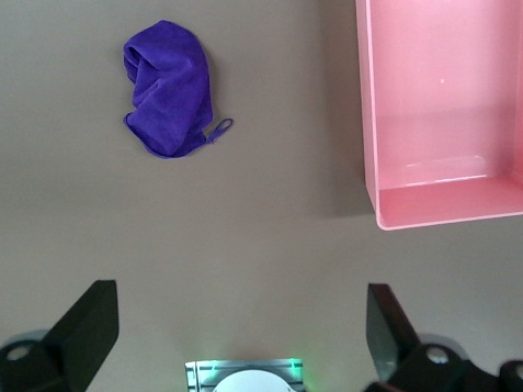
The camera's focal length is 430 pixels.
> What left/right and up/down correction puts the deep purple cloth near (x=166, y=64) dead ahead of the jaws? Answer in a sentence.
Translate 0.12 m left and 0.11 m up.
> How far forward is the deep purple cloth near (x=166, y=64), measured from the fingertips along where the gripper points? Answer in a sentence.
I'd say 0.37 m.
